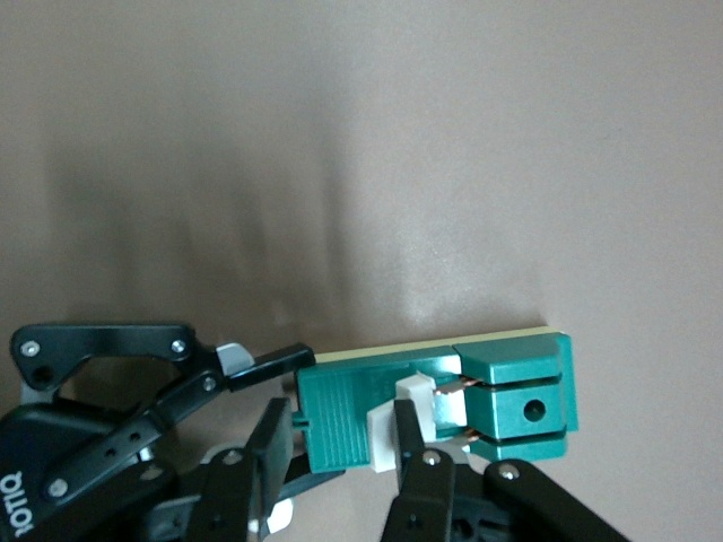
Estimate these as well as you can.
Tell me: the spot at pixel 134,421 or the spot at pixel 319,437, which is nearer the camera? The spot at pixel 134,421.
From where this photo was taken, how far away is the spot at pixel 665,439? About 22.0 cm.
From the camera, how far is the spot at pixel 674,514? About 22.3 cm.
